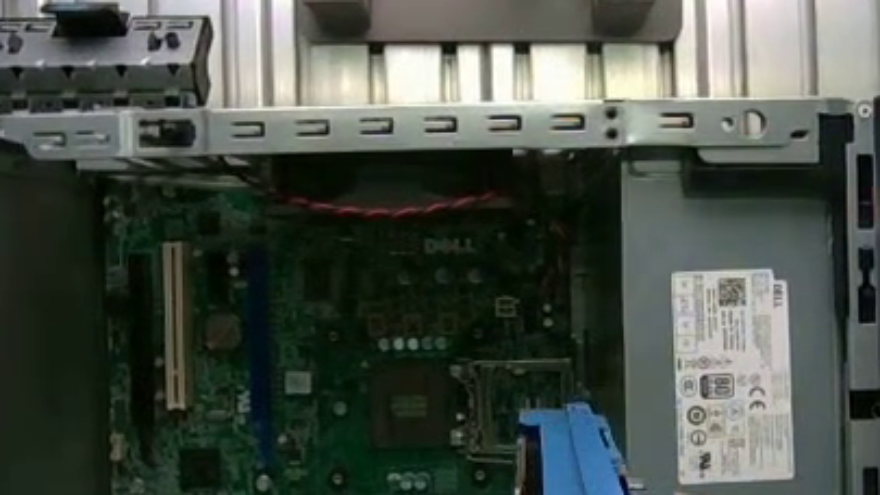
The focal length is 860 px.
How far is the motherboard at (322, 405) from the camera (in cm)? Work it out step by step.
True size ≈ 23.7 cm
Endpoints: (112, 408), (564, 402)
Size in the image = √((564 − 112)² + (408 − 402)²) = 452 px
Distance from the camera = focal length × true size / size in the image = 860 × 23.7 / 452 = 45.1 cm
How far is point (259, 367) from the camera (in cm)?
44.7
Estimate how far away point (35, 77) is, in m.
0.333
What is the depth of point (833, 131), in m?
0.303
